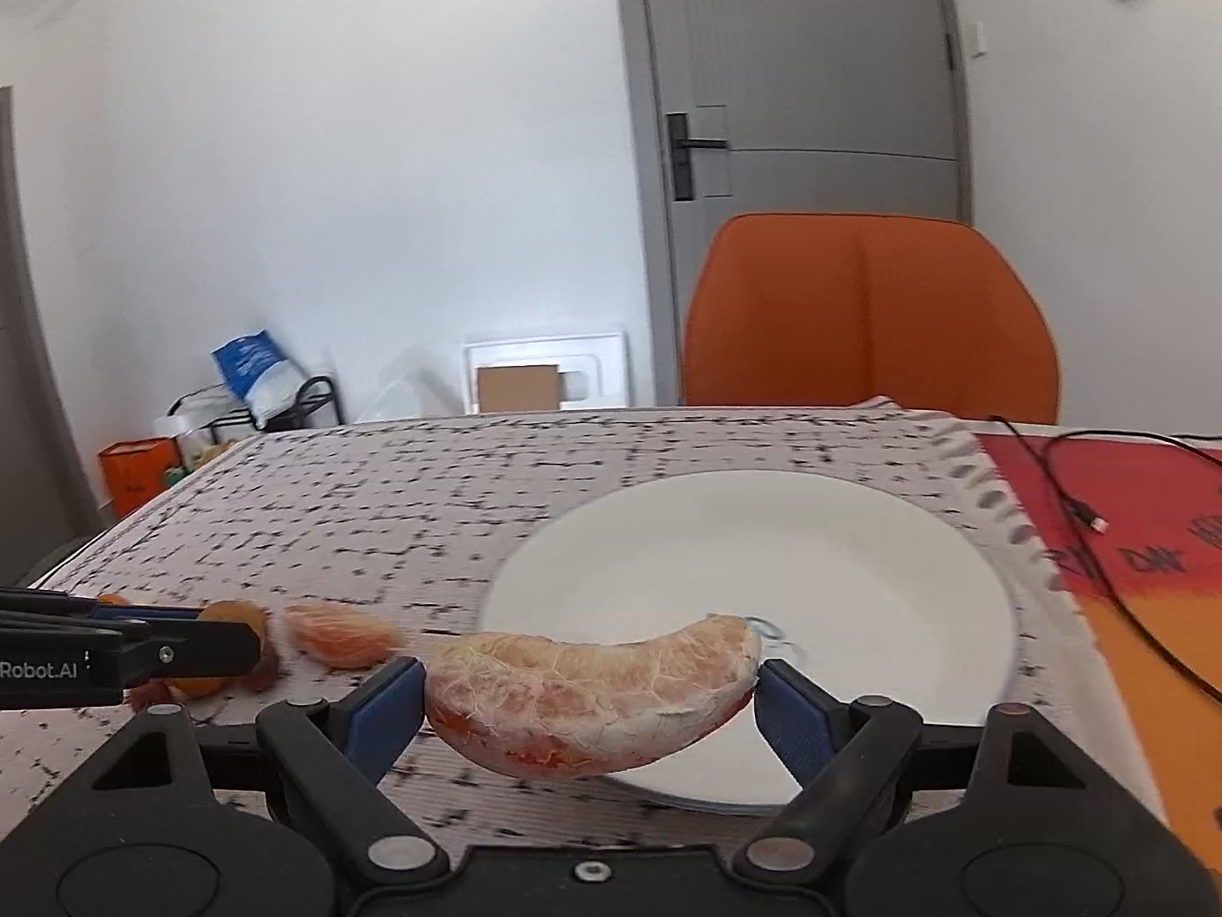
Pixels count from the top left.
In image coordinates, is the peeled segment at (519, 704) located right or left of the white plate at (879, 599)? Answer in JSON.
=> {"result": "left"}
Does sliding the peeled segment at (519, 704) across to the white plate at (879, 599) bring it closer to the camera or take it farther from the camera? Answer in JSON.
=> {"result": "farther"}
